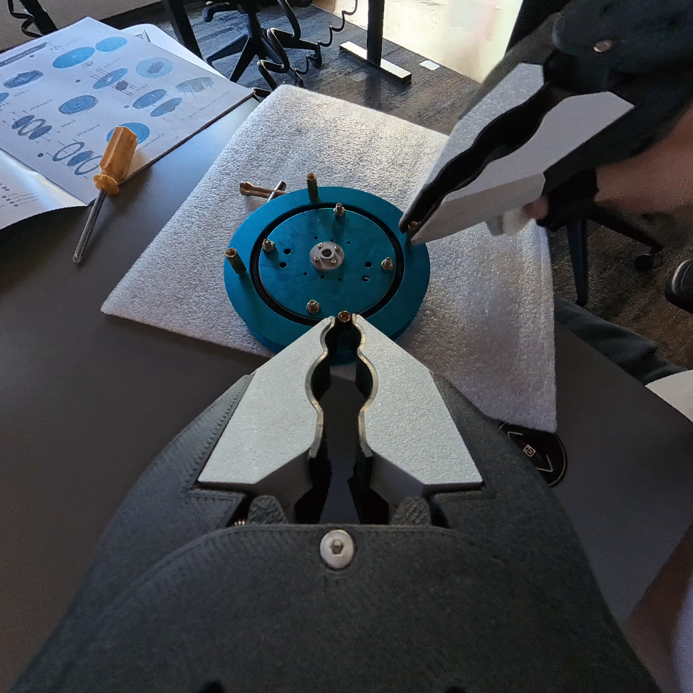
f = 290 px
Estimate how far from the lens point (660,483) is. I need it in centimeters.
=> 13.9
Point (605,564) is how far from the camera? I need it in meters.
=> 0.127
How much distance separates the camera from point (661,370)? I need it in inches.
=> 11.4
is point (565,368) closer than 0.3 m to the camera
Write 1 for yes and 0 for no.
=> 1
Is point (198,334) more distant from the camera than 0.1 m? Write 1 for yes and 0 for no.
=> 1
